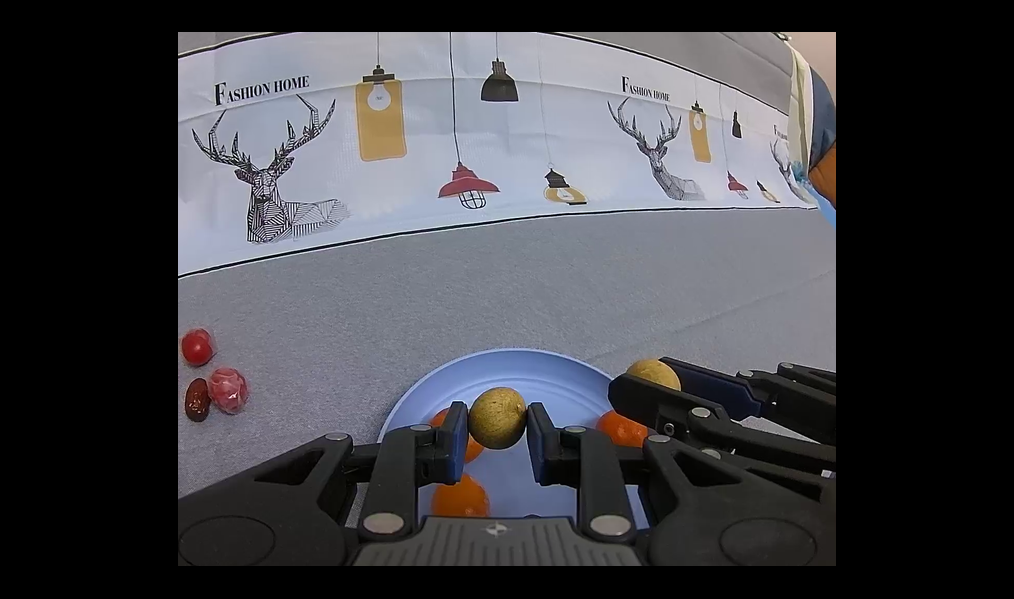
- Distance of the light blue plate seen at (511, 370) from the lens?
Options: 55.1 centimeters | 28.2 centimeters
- 28.2 centimeters
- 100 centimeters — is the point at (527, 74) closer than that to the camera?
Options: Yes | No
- Yes
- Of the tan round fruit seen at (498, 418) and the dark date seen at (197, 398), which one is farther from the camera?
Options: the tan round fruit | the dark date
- the dark date
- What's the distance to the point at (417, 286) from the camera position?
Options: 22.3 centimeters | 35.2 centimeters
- 35.2 centimeters
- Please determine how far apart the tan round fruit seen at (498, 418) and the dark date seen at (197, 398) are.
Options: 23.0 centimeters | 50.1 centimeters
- 23.0 centimeters
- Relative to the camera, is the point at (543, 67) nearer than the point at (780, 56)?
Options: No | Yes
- Yes
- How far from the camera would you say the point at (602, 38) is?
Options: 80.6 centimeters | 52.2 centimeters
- 52.2 centimeters
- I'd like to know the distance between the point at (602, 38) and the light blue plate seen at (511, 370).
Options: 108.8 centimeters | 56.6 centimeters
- 56.6 centimeters
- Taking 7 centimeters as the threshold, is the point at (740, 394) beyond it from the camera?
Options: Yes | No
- Yes
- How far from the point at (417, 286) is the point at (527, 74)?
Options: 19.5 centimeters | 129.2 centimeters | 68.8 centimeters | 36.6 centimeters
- 36.6 centimeters
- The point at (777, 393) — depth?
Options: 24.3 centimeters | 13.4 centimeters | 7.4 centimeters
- 13.4 centimeters
